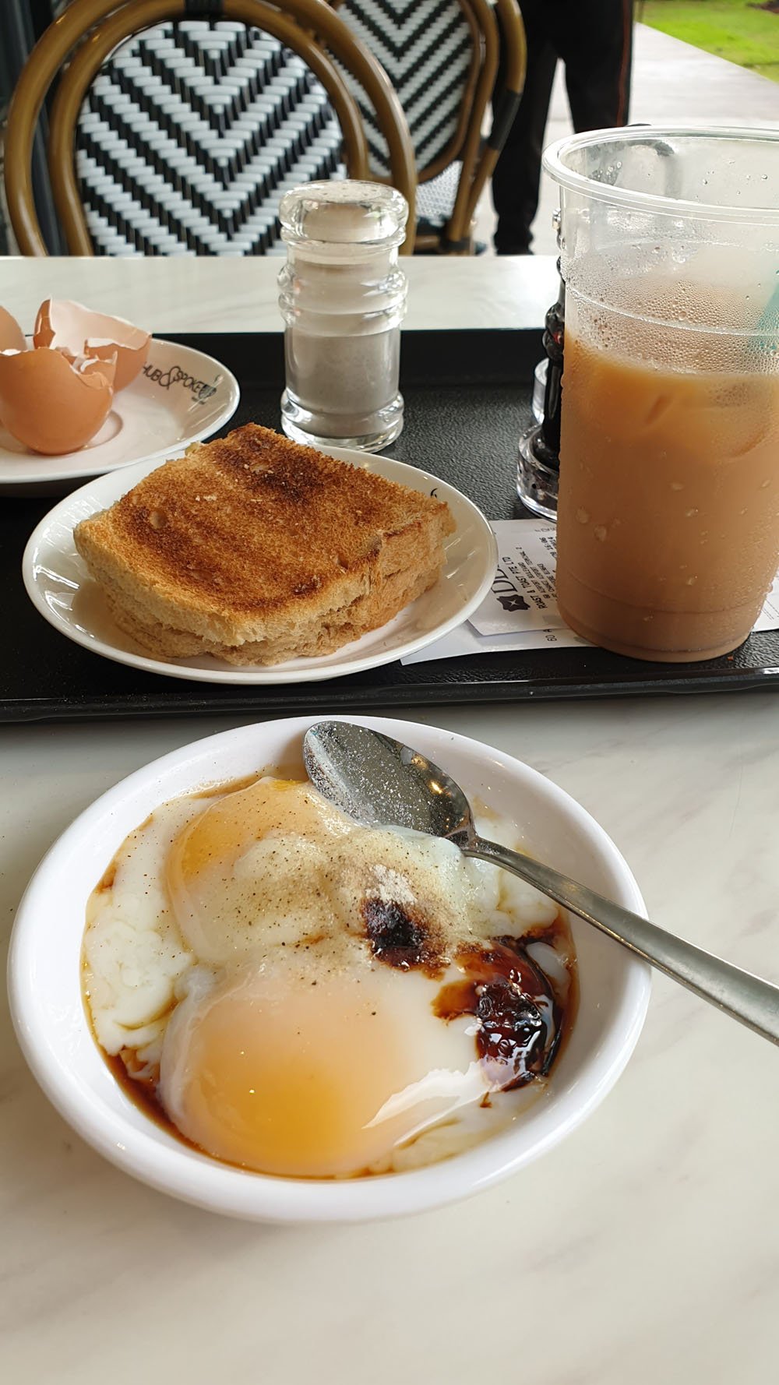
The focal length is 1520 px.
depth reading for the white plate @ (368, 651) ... 44.1 centimeters
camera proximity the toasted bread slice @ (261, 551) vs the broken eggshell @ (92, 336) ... The toasted bread slice
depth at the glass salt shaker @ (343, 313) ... 54.2 centimeters
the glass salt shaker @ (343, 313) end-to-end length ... 9.6 centimeters
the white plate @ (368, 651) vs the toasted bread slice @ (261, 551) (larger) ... The white plate
